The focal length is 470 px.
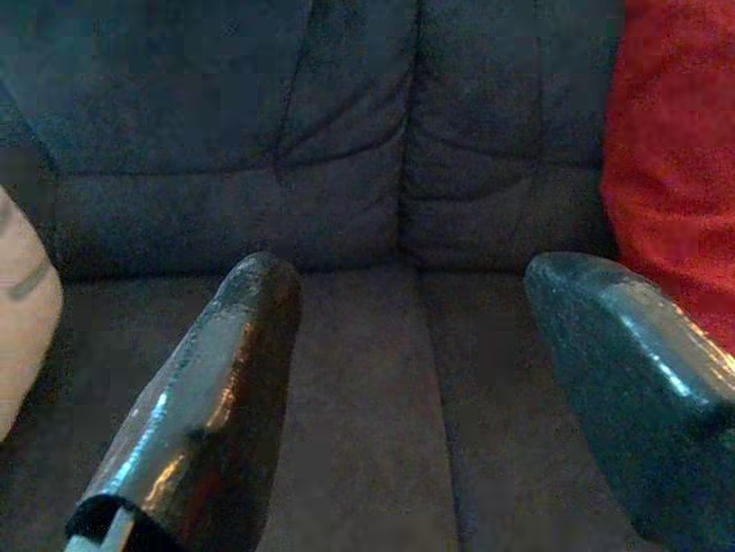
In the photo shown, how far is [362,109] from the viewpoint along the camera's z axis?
1.515 ft

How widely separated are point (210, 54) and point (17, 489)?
389 millimetres

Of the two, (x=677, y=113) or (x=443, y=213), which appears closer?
(x=677, y=113)

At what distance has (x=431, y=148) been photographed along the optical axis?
486mm

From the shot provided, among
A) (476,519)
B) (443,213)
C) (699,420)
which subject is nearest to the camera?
(699,420)

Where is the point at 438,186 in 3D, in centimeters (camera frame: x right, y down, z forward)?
(7.9, -9.3, 50.4)

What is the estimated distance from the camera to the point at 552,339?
0.289 ft

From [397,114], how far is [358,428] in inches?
12.10

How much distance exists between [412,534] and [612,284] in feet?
1.07

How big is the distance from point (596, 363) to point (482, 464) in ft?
1.12

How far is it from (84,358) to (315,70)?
35.0 cm

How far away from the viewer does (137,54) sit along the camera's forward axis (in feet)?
1.37

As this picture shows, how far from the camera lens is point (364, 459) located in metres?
0.37

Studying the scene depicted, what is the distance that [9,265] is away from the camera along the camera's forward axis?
0.36 metres

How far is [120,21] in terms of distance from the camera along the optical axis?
41.0 cm

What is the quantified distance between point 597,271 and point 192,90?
0.44 metres

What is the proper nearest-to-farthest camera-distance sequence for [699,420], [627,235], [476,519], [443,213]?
[699,420], [476,519], [627,235], [443,213]

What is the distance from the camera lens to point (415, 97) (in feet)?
1.52

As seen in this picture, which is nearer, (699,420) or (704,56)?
(699,420)

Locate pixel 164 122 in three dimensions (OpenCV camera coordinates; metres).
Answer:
(-0.193, -0.144, 0.441)

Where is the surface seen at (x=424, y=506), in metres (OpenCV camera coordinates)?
(0.045, 0.181, 0.352)

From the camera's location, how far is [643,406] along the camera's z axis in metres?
0.06
